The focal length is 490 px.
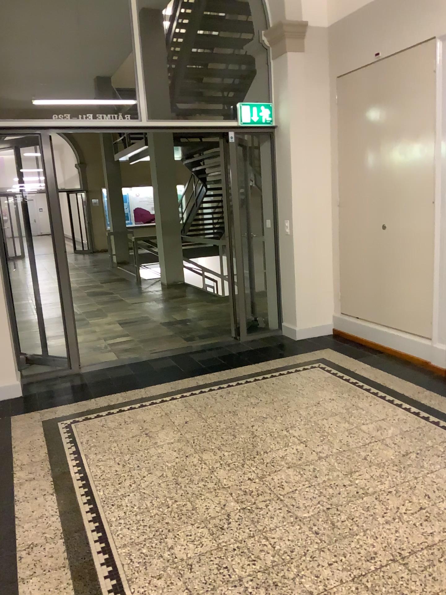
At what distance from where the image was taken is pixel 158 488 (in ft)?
8.38

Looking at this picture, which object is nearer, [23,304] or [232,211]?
[23,304]

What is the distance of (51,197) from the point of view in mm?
4215

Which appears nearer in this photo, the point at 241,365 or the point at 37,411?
the point at 37,411

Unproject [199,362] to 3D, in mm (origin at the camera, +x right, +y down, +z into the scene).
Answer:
(-202, 651, 4477)

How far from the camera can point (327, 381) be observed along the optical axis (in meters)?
3.89

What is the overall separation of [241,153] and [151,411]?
8.84 ft

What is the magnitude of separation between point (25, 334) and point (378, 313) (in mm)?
3238

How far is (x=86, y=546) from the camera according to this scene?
7.06 feet

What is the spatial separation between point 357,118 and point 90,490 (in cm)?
376

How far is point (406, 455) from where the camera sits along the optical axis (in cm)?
272

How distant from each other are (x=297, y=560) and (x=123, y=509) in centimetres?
88

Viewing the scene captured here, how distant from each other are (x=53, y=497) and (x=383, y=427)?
1.95m

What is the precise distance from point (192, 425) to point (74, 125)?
2.65m

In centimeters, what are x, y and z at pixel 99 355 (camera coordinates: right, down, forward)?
(-118, 62, 475)

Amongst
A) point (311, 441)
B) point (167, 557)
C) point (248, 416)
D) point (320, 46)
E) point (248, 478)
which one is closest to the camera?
point (167, 557)

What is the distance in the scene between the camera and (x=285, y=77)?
4676 mm

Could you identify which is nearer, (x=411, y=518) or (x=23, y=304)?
(x=411, y=518)

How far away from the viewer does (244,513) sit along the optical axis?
231cm

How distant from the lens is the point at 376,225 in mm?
4422

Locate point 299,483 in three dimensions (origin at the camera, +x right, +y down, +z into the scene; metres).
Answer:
(0.40, 0.98, 2.52)

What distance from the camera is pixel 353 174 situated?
4.66 meters

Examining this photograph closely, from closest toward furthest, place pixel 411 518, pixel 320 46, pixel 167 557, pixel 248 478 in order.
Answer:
pixel 167 557 < pixel 411 518 < pixel 248 478 < pixel 320 46
